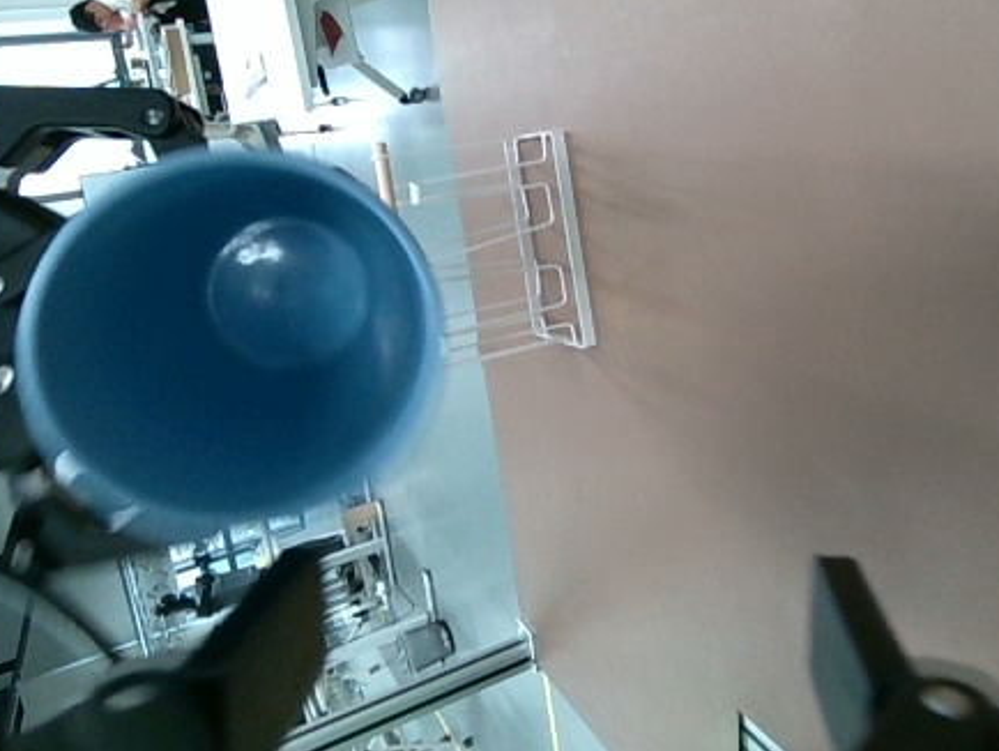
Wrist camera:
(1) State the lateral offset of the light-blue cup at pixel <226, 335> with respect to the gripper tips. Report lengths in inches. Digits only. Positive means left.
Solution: 3.8
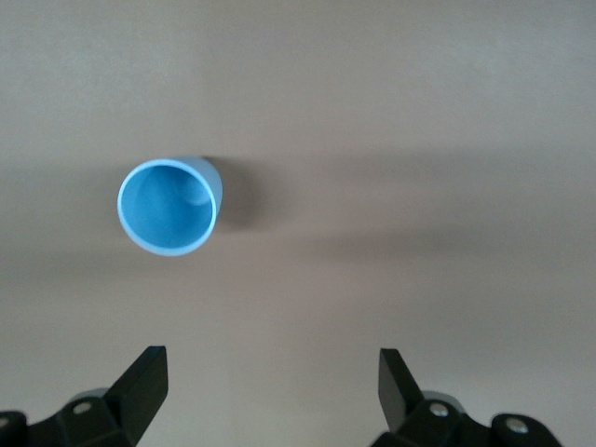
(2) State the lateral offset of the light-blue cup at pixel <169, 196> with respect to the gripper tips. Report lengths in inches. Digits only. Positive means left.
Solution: 4.9
